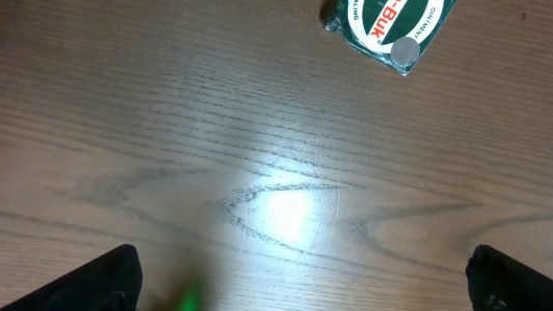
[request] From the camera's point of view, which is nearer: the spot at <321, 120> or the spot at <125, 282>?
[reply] the spot at <125, 282>
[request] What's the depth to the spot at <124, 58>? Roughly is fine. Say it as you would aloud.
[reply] twenty-three centimetres
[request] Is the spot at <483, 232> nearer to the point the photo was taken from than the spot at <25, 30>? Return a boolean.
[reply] false
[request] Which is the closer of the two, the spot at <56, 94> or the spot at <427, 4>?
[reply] the spot at <427, 4>
